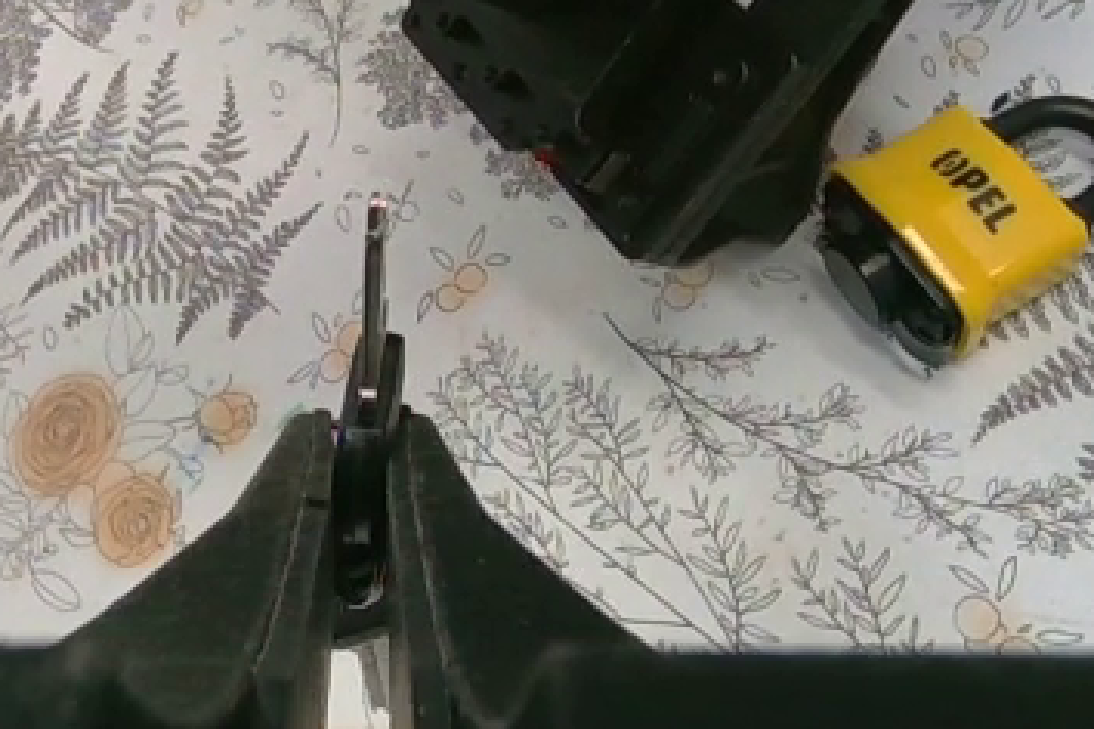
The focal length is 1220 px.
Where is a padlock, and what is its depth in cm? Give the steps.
Location: (947, 233)
Edges: (922, 130), (1047, 286)
Size in the image = sqrt((1047 - 922)**2 + (286 - 130)**2) = 200 px
Real size ~ 4.4 cm
Distance = focal length * real size / size in the image = 1220 * 4.4 / 200 = 26.8 cm
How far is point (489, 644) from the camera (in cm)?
7.9
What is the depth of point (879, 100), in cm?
31.3
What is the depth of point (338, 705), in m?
0.301
